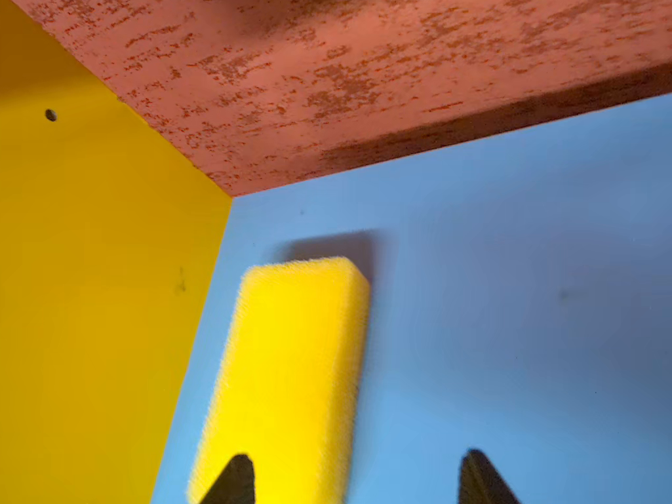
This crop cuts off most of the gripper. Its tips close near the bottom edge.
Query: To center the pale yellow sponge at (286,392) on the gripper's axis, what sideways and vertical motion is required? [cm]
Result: You'd move 2.7 cm left and 6.5 cm down.
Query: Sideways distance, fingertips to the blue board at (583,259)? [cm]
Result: It's 10.4 cm right.
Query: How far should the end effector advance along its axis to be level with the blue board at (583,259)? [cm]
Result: The blue board at (583,259): 10.3 cm.
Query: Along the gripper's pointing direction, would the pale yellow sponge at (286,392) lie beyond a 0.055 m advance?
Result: Yep
